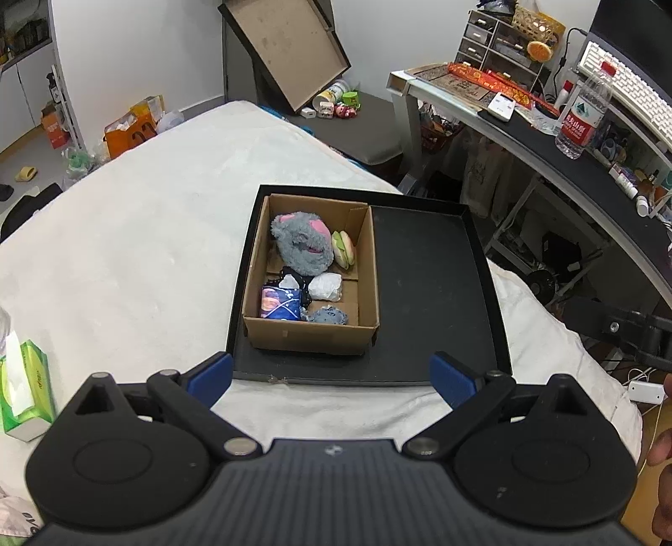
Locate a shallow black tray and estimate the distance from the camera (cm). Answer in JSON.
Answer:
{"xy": [432, 290], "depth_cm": 49.5}

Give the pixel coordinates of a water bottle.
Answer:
[581, 113]

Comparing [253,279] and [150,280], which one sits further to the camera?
[150,280]

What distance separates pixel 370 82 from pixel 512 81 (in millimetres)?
562

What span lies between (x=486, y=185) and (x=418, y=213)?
34.3cm

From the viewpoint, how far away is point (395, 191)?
1.968 feet

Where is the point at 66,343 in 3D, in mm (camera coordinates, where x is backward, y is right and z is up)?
(-358, -425, -100)

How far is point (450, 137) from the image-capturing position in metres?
0.721

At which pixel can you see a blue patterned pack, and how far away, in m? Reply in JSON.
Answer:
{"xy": [281, 302], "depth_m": 0.398}

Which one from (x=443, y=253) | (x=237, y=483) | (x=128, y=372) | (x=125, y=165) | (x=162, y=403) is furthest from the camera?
(x=125, y=165)

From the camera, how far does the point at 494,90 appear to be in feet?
1.790

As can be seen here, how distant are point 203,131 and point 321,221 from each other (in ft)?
1.623

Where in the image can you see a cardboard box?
(365, 290)

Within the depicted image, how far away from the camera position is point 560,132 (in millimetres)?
425

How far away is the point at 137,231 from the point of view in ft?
1.622

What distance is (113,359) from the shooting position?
1.186ft

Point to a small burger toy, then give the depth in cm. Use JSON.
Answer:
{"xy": [343, 250], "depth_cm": 45.0}

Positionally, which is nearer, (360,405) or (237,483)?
(237,483)

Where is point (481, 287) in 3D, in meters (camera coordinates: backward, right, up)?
(-0.510, 0.262, -0.012)

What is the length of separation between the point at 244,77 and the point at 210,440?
1805 mm

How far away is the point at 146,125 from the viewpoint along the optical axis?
3.797ft

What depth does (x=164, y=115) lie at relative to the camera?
4.205 ft

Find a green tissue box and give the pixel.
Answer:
(23, 382)
